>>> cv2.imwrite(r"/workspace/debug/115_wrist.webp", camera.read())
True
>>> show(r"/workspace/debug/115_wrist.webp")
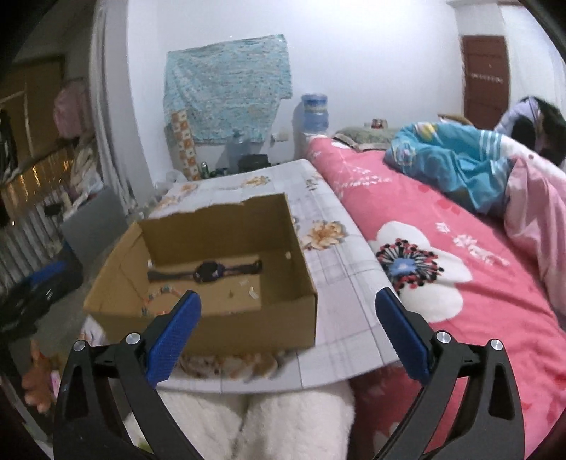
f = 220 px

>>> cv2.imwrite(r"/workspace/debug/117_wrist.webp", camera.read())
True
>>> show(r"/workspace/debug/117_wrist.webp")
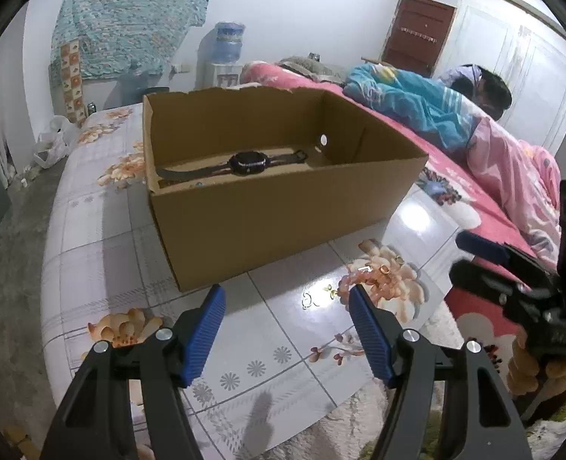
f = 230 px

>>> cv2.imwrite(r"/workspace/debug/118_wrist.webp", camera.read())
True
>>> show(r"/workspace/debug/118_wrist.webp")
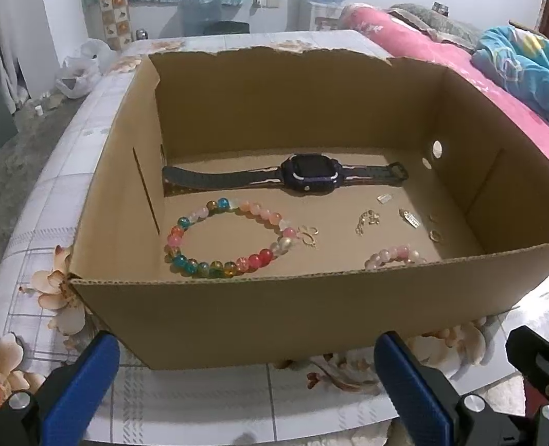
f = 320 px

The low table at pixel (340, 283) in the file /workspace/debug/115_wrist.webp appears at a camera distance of 33cm.
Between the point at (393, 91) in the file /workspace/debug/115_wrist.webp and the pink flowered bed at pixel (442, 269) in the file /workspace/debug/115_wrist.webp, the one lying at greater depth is the point at (393, 91) in the file /workspace/debug/115_wrist.webp.
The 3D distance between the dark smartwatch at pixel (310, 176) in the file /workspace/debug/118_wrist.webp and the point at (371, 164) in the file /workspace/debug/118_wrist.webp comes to 9cm.
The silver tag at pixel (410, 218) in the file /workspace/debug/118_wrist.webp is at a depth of 28cm.
